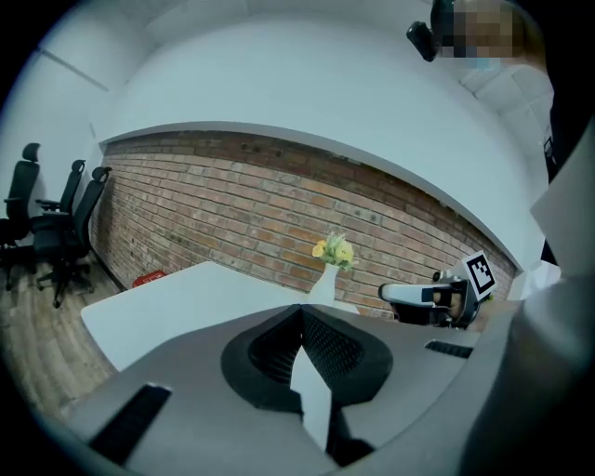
So how far is the surface at (247, 257) from the surface at (311, 200)? Use mm. 411 millimetres.
Please tell me the depth of the surface at (247, 257) as seen from the camera. Use mm. 656 millimetres.
Is the surface at (311, 200) at less than 1600 millimetres from the camera? Write 1 for yes and 0 for no. 1
What's the range from the camera to the surface at (301, 108)? Use mm. 469 millimetres.
